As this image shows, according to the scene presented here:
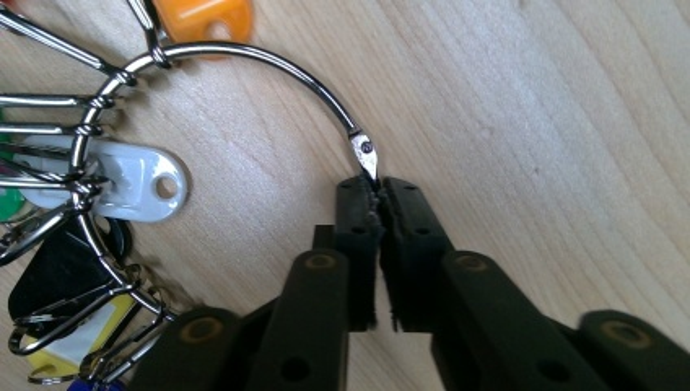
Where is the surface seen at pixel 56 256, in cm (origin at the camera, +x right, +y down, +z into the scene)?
(-8.8, 1.8, 10.7)

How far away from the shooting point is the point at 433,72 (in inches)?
3.81

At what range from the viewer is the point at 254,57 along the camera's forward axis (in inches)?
3.64

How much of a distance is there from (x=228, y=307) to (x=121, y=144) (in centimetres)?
6.1

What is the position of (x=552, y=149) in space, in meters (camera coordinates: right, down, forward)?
(0.062, -0.014, 0.104)

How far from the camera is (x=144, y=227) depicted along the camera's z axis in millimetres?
109

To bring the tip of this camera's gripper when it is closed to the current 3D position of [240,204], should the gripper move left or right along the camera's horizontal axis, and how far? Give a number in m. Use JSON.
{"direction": "left", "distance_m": 0.041}

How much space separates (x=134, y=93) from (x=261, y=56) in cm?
3.8

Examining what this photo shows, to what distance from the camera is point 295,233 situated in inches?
4.37

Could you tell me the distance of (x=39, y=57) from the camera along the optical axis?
0.307 feet

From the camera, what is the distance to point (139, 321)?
117mm

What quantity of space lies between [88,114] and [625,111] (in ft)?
0.492

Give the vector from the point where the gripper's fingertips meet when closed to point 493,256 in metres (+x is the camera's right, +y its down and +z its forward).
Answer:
(0.040, 0.011, 0.002)

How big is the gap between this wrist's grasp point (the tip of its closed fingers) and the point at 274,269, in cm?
3.5

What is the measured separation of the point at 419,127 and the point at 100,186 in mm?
93

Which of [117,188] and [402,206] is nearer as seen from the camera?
[402,206]

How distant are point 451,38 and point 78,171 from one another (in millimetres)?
108

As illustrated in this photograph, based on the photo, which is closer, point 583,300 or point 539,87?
point 539,87

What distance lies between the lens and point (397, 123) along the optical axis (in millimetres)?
101

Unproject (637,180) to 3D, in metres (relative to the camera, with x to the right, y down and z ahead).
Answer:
(0.090, -0.005, 0.107)

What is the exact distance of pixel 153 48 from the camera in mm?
90

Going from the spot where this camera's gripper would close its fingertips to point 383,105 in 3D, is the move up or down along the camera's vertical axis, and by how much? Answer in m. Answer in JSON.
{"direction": "up", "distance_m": 0.034}

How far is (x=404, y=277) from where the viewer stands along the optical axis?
76mm

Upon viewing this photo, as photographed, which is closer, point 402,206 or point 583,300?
point 402,206
